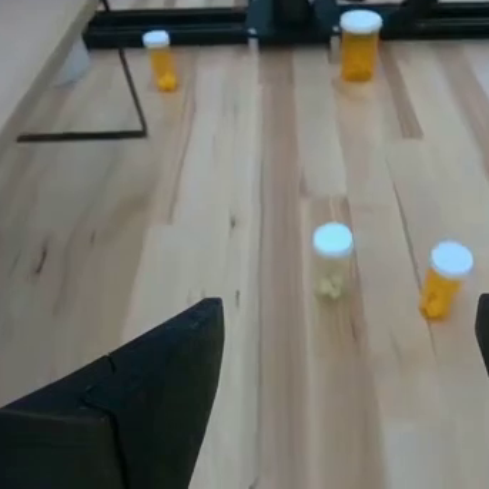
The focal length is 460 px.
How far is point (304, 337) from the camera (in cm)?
32.7
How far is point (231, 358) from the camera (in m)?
0.317
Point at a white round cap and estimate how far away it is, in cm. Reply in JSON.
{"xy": [452, 258], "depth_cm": 29.6}
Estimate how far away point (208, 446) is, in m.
0.278
